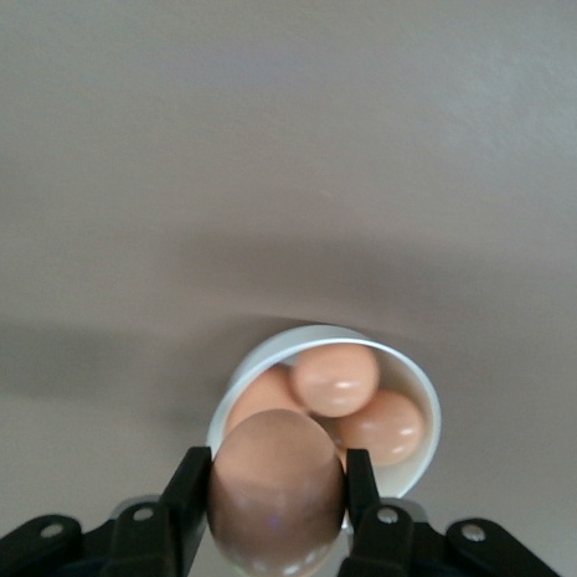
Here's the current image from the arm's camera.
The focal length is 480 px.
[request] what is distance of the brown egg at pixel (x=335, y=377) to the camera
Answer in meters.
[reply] 0.24
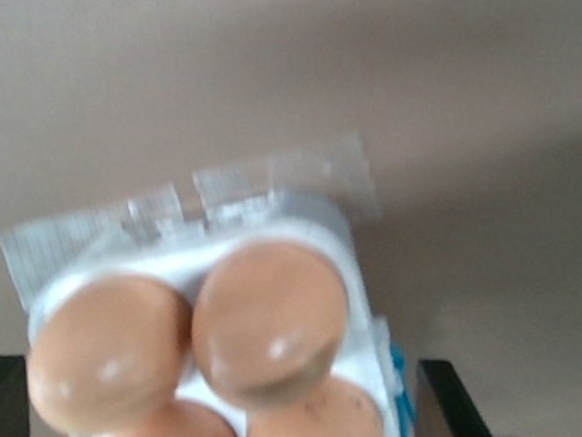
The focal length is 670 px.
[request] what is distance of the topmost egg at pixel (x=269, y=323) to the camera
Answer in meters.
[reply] 0.16
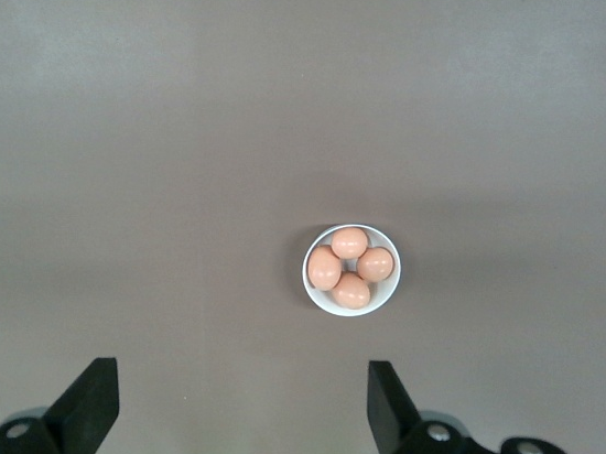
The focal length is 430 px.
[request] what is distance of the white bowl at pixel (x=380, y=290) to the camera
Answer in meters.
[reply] 0.53
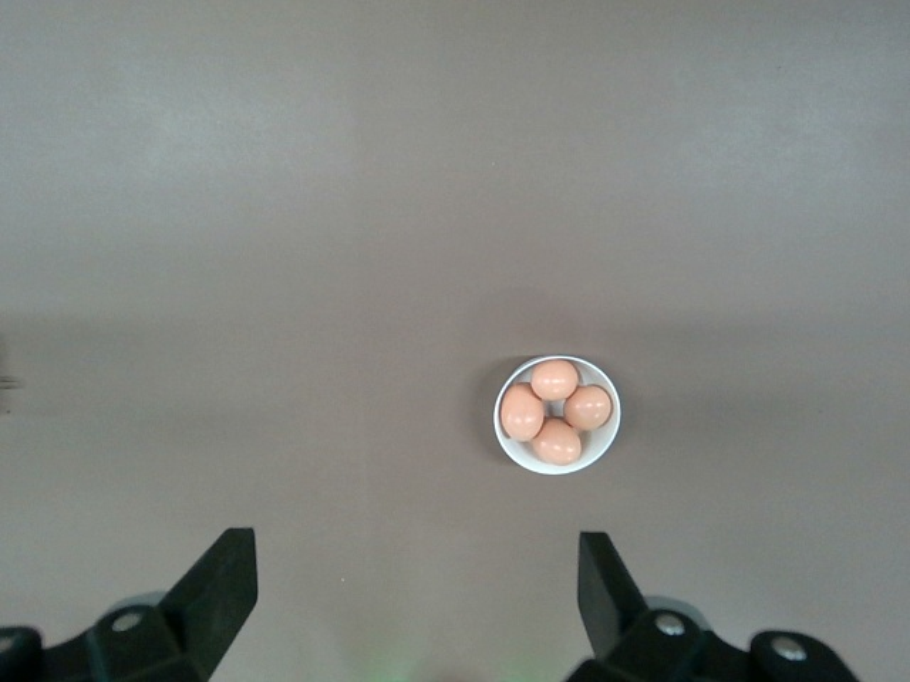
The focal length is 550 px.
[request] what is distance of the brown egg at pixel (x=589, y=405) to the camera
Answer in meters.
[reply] 0.51
